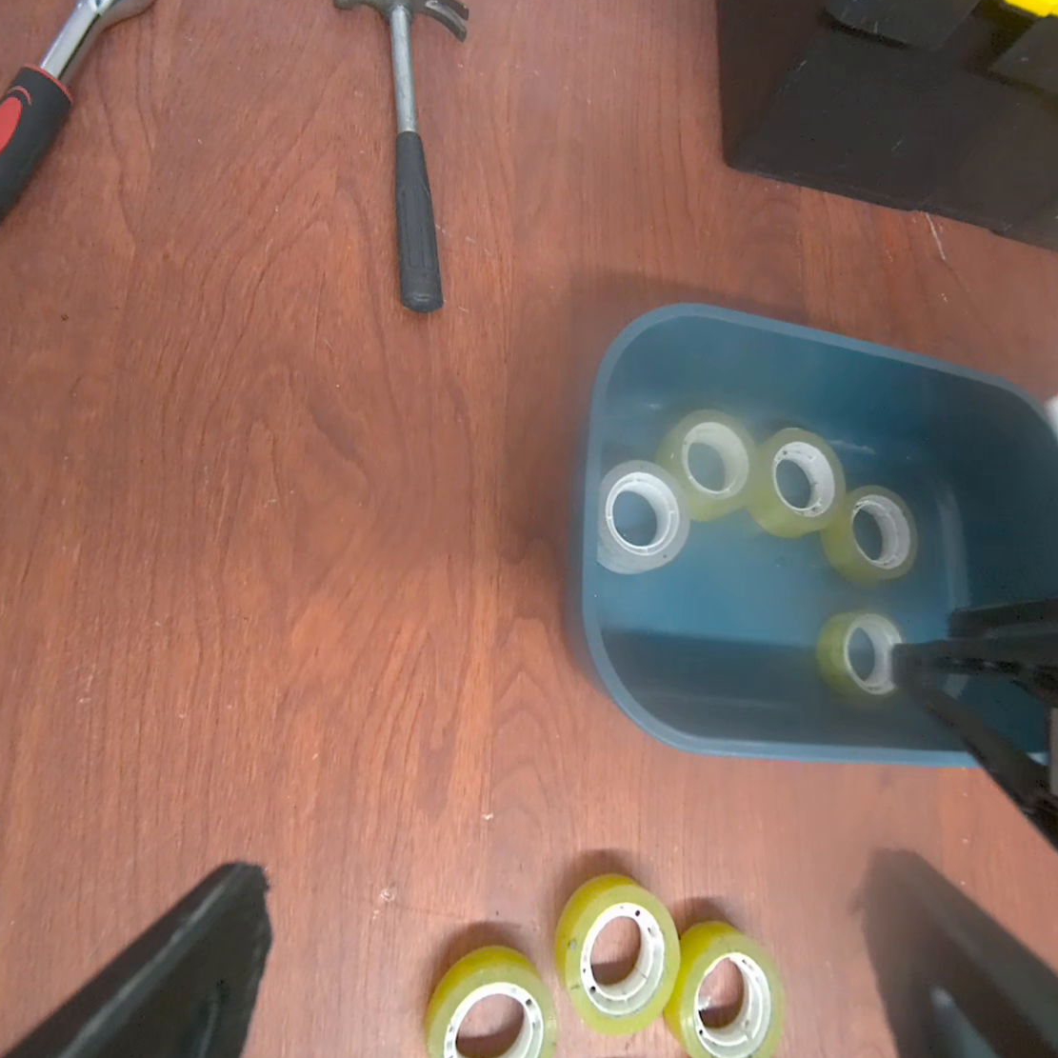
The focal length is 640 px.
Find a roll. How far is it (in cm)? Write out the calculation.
Location: (621, 1008)
Edge pixels: (561, 977), (675, 930)
Apparent size = √((675 − 561)² + (977 − 930)²) = 123 px
Real size ≈ 4.8 cm
Depth = focal length × real size ÷ apparent size = 640 × 4.8 ÷ 123 = 25.0 cm
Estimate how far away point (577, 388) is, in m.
0.32
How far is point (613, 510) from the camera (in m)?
0.30
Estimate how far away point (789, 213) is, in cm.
37.8
